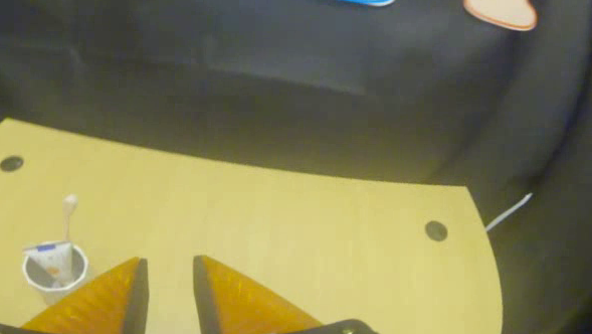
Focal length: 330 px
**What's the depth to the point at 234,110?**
612 mm.

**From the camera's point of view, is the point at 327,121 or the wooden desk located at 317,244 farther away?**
The point at 327,121.

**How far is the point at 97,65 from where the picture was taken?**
550 mm.

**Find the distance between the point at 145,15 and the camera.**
489 mm.

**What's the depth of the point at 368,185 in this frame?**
677 mm.

